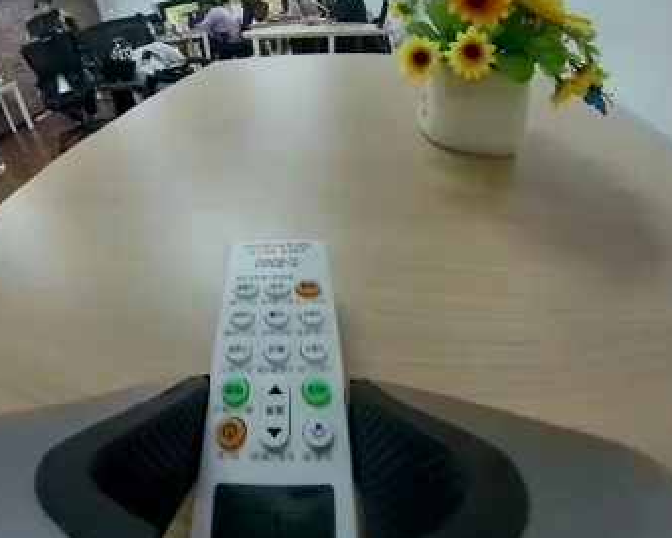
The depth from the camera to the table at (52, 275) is 13.0 cm.
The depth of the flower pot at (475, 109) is 22.2 cm.
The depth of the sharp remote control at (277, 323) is 10.3 cm.
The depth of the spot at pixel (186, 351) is 11.0 cm.
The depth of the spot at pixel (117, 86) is 100.3 cm.
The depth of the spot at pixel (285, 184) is 19.9 cm.
